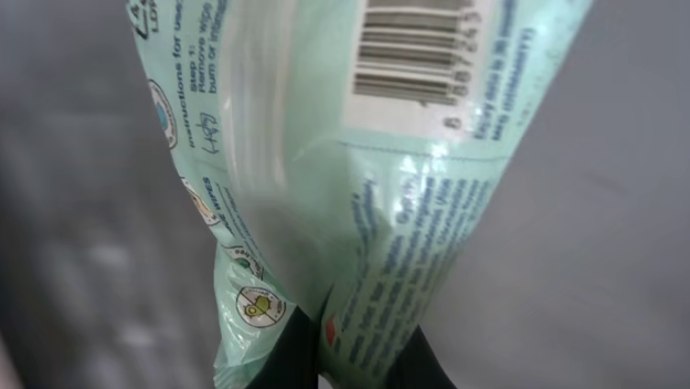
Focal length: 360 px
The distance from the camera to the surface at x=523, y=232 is 15 centimeters.
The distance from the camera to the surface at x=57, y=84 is 13 centimeters.
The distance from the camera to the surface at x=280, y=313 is 9 centimeters.
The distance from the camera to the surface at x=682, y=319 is 16 centimeters.
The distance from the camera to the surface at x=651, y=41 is 14 centimeters.
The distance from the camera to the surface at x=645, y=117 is 14 centimeters.
